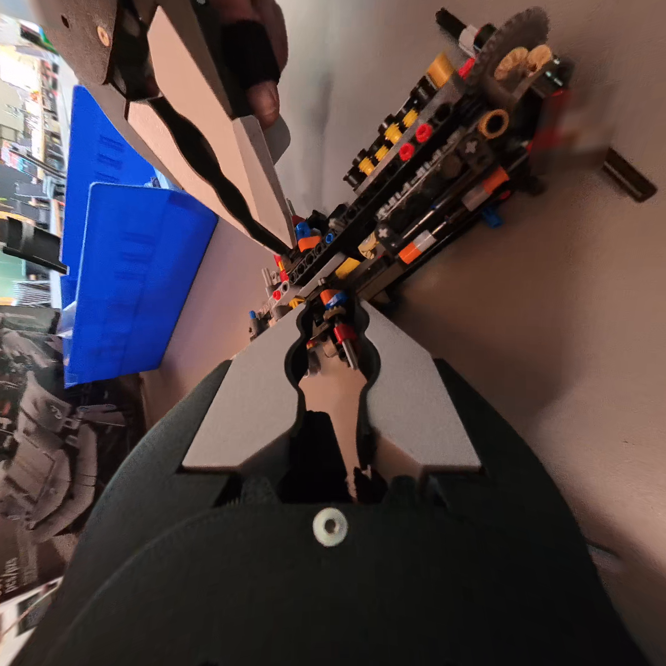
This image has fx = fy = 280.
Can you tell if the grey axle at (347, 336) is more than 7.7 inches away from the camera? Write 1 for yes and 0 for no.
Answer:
0
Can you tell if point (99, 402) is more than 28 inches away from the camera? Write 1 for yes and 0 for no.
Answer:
0
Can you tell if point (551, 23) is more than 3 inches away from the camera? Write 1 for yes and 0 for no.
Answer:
1
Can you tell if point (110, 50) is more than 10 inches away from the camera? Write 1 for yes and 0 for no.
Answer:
0
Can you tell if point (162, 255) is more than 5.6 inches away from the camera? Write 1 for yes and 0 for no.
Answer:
1
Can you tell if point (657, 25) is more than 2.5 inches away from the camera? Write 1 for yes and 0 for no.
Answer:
1
